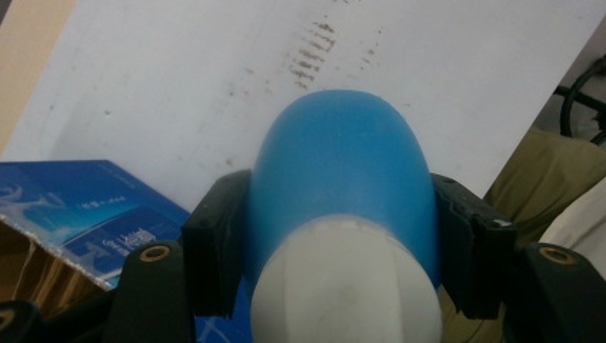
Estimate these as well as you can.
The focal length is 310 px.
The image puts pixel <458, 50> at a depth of 322 mm.
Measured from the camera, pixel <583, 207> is 394 mm away.
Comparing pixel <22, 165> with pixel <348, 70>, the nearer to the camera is pixel <22, 165>.
